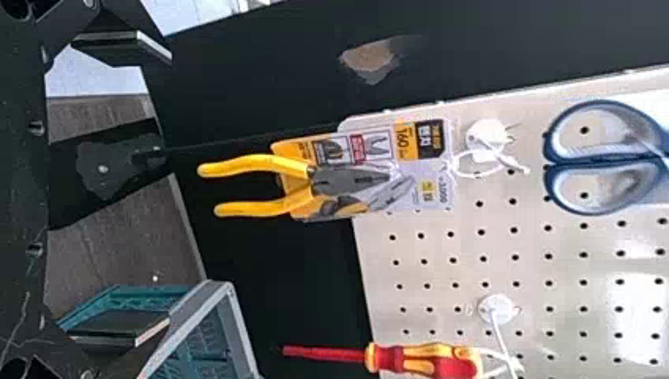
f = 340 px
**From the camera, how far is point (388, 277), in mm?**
371 mm from the camera.

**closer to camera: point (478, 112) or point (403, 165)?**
That's point (403, 165).

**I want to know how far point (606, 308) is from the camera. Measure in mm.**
322 mm from the camera.

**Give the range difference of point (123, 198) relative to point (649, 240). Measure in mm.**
Point (123, 198) sits 104 mm further back.

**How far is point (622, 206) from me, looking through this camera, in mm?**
That's 214 mm.

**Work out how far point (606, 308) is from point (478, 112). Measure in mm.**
That's roughly 225 mm.

